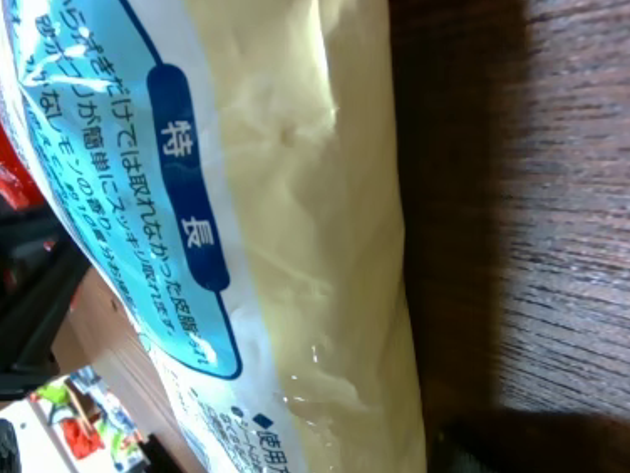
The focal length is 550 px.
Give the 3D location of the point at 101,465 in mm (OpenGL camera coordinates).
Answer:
(-879, -949, -2118)

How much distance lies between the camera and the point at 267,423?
8.2cm

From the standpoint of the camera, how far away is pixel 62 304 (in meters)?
0.22

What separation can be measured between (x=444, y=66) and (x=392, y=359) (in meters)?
0.04

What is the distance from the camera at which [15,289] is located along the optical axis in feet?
0.66

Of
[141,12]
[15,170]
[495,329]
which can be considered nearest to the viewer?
[141,12]

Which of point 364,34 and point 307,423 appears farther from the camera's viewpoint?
point 307,423

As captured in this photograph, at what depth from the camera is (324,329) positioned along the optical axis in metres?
0.07

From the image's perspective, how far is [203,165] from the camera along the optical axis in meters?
0.06

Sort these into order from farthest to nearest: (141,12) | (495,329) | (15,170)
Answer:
(15,170) > (495,329) > (141,12)

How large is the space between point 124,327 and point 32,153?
31.6 cm

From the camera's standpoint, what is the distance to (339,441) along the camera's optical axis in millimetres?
81

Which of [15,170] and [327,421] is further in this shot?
[15,170]

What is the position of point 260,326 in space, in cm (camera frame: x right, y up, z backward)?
(-0.7, -1.2, -7.2)

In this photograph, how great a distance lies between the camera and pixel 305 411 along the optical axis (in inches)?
3.09

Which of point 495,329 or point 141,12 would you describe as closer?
point 141,12

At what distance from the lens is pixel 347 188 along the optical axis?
0.06 meters

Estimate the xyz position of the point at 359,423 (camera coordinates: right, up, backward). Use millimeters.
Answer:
(6, -27, -79)

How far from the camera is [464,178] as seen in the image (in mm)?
70

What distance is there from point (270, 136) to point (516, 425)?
0.06 m

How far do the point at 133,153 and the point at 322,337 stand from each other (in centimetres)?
3.3

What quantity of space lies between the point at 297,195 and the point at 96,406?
226.2 centimetres

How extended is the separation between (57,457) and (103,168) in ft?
9.44
